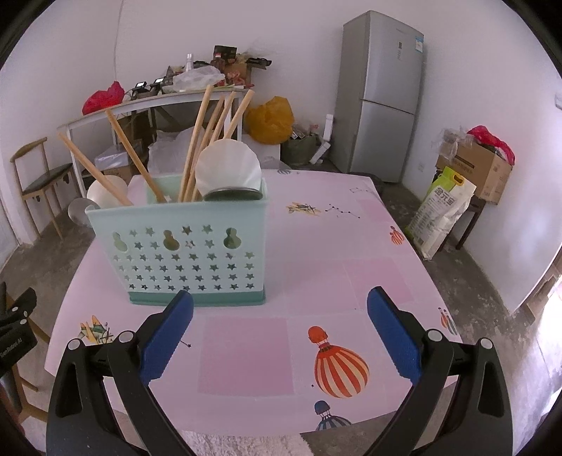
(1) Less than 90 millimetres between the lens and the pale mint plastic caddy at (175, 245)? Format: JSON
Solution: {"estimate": false}
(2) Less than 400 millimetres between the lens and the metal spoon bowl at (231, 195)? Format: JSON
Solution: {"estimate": true}
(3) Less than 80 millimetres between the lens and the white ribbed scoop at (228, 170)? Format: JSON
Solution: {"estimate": false}
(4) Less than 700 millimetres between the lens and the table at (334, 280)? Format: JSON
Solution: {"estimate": true}
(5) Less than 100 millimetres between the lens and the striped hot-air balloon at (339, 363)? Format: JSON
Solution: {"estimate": false}
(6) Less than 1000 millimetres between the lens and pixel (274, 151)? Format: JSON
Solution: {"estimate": false}
